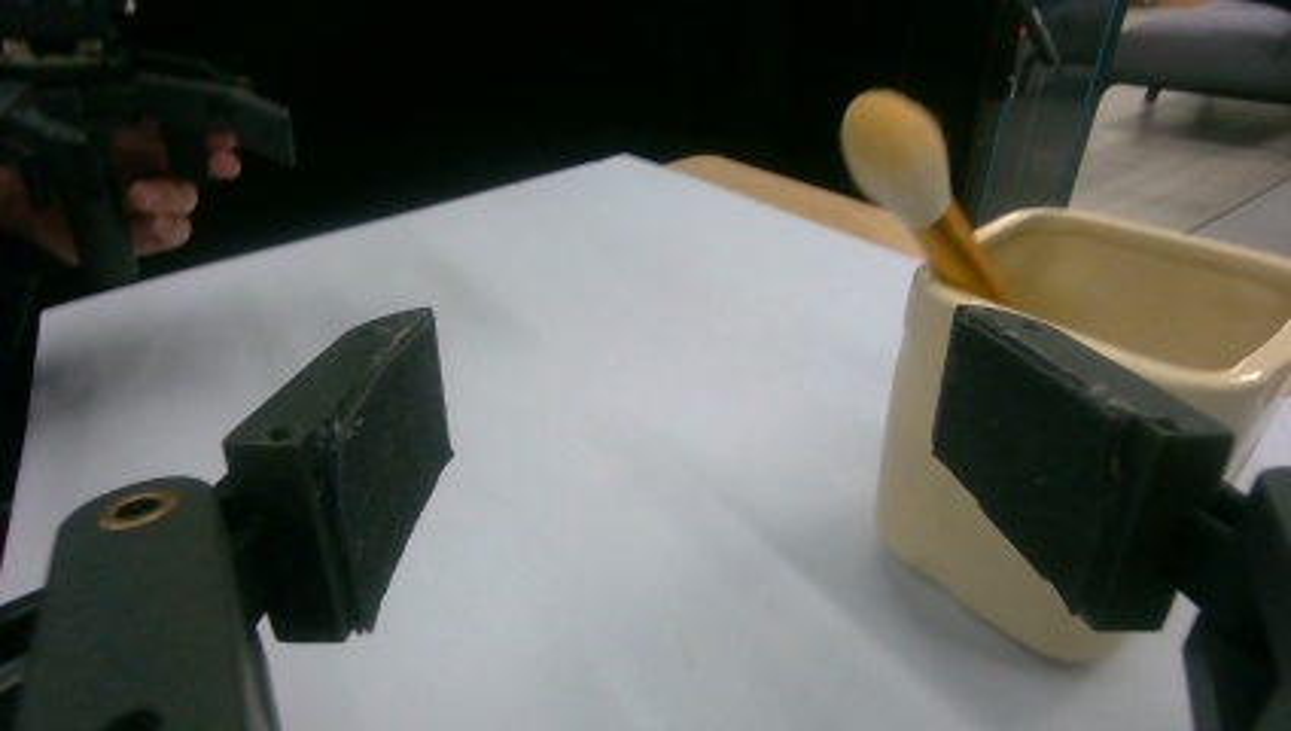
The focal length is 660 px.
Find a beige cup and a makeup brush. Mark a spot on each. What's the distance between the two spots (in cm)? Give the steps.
Beige cup: at (1170, 300), depth ≈ 20.1 cm
Makeup brush: at (893, 144), depth ≈ 16.5 cm
Offset in the image plane ≈ 10.5 cm
Depth offset = 20.1 - 16.5 = 3.6 cm
Total distance = sqrt(offset in the image plane^2 + depth offset^2) = sqrt(10.5^2 + 3.6^2) = 11.1 cm
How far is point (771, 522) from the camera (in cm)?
26.0
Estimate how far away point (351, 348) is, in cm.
8.5
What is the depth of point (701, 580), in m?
0.240
